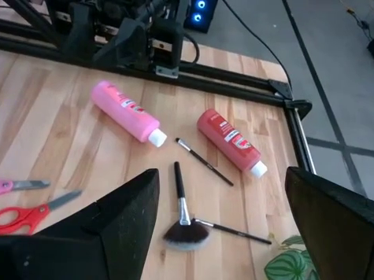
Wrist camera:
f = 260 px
1. Find the distance between the surface at 326,244 and the fan brush at pixel 186,233. Answer in cm.
33.4 cm
2. Find the depth of the surface at 345,134. Answer in cm.
198.9 cm
3. What's the range from the camera to the fan brush at pixel 186,233? Answer in cm.
39.4 cm
4. Checking: how far is the surface at 203,107 from the surface at 50,109? Answer in cm.
30.0 cm
5. Depth estimate for the surface at 326,244, please. Answer in cm.
8.1 cm
